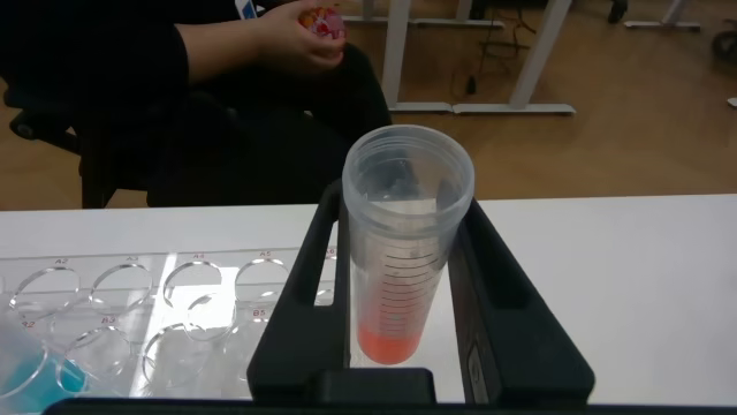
Does the gap between the lens and point (562, 167) exceed 2000 millimeters?
Answer: No.
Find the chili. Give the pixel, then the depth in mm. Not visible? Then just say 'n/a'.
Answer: n/a
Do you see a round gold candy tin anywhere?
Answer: No.
I want to know how far the blue-liquid tube is from the camera. Roughly is fine. Not visible? Then just say 'n/a'.
Answer: Approximately 172 millimeters.
